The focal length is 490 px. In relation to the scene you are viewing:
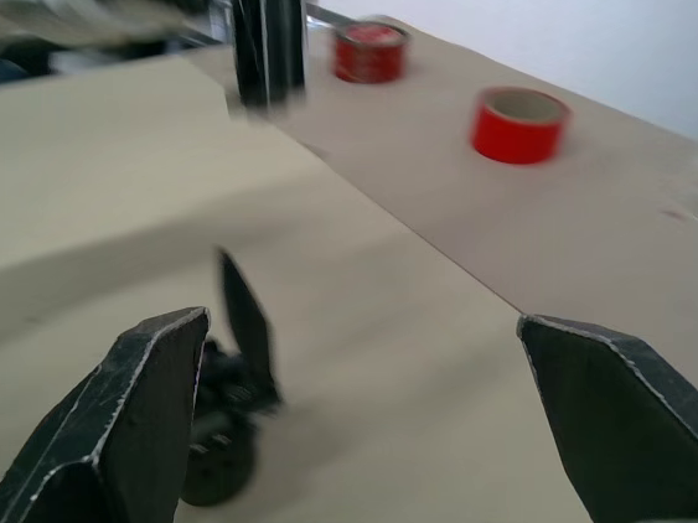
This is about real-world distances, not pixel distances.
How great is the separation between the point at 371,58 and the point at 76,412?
0.63 meters

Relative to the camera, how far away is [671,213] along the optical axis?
0.44m

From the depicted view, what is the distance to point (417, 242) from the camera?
388 millimetres

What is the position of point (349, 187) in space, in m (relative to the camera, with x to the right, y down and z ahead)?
(0.000, -0.066, 0.442)

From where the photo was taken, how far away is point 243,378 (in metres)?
0.21

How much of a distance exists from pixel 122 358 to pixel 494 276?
32.4 cm

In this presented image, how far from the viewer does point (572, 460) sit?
8.4 centimetres

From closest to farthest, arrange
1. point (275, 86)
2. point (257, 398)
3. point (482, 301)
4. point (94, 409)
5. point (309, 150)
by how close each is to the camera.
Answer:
1. point (94, 409)
2. point (275, 86)
3. point (257, 398)
4. point (482, 301)
5. point (309, 150)

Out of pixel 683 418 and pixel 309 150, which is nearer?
pixel 683 418

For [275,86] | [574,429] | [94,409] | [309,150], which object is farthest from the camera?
[309,150]

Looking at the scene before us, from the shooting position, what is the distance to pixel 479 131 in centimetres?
50.7

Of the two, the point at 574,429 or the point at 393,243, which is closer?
the point at 574,429

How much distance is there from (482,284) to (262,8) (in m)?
0.27

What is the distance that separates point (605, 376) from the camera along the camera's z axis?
7.5 cm

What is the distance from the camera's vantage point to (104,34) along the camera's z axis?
0.24 metres

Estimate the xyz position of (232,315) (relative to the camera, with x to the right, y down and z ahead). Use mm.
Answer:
(-47, 22, 197)

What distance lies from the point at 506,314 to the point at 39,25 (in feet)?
1.03

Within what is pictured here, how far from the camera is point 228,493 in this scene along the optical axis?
23.1 centimetres

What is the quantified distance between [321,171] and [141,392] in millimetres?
405

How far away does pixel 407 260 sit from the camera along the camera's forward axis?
1.213 feet

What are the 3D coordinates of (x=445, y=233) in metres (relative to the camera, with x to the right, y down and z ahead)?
(0.079, -0.023, 0.400)

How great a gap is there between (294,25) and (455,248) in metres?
0.27

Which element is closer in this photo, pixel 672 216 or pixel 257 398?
pixel 257 398
